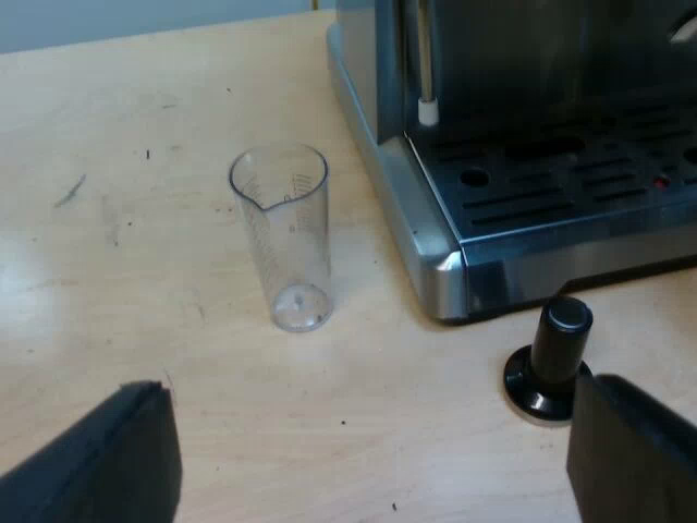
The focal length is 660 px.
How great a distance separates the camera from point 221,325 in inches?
16.31

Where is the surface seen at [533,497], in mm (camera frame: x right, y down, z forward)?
(89, 111, 336)

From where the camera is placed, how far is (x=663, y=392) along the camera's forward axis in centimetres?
37.5

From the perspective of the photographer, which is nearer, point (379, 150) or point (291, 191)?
point (291, 191)

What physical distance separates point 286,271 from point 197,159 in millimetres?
203

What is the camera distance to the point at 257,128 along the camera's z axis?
1.819ft

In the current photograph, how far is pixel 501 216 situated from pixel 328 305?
11.9 cm

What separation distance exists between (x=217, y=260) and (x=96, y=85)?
0.266m

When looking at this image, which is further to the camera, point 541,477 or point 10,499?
point 541,477

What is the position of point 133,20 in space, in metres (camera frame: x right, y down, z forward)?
(-0.340, -0.393, 1.014)

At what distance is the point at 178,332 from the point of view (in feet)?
1.349

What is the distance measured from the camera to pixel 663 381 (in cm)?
37.9

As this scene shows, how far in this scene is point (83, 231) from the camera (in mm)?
474

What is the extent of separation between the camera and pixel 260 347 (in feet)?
1.320

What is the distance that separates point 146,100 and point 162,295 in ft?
0.773

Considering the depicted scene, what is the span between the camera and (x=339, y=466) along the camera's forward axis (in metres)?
0.349

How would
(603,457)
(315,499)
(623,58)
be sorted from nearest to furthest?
(603,457) → (315,499) → (623,58)

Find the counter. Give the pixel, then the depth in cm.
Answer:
(109, 163), 52.6 cm
